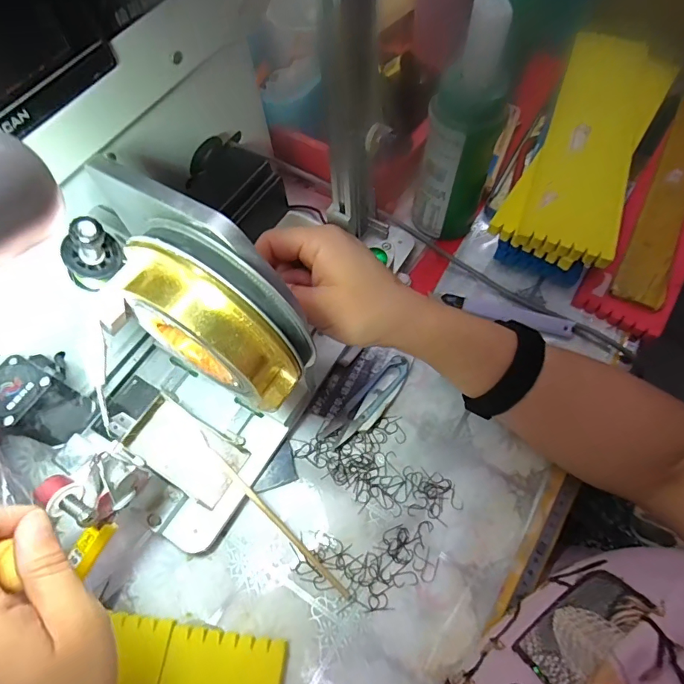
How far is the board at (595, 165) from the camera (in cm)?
43.1
